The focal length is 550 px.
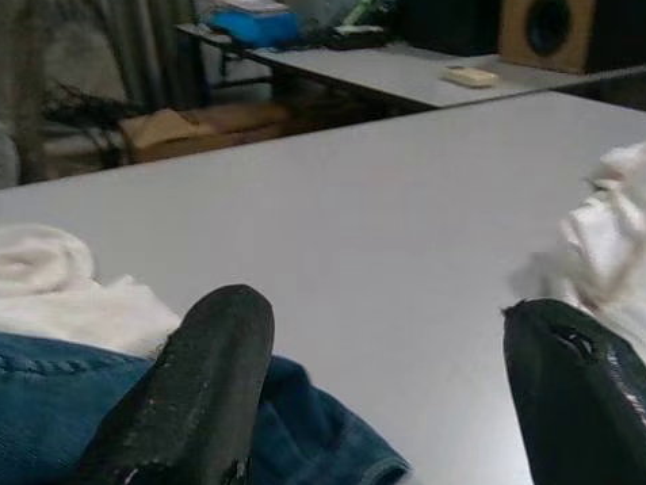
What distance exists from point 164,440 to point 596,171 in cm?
55.9

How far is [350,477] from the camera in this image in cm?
20.9

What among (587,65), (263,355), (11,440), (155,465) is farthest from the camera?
(587,65)

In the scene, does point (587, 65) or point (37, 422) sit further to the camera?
point (587, 65)

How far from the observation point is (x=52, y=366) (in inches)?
6.32

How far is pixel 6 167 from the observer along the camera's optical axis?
1.114 meters

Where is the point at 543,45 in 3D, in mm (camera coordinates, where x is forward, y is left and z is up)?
(1011, -408, 364)

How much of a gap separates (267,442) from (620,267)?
22.4 centimetres

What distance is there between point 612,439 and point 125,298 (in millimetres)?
317

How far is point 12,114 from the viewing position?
1133mm

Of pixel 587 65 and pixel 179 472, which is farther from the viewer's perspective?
pixel 587 65

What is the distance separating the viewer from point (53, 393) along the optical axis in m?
0.151

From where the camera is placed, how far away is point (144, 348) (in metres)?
0.300

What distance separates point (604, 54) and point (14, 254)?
3.131 ft

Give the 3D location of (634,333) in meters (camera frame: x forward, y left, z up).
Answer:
(0.275, -0.162, -0.048)

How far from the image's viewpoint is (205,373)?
69 millimetres

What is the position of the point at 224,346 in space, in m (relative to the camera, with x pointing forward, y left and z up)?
(0.077, 0.014, -0.015)

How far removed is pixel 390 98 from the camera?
917mm

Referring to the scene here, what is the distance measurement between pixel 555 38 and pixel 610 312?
2.777 ft

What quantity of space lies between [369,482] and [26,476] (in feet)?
0.403

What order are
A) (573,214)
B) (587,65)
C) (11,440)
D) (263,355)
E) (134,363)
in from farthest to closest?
(587,65)
(573,214)
(134,363)
(11,440)
(263,355)

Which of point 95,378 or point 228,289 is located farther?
point 95,378

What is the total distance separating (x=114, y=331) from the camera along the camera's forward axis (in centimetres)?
30.5
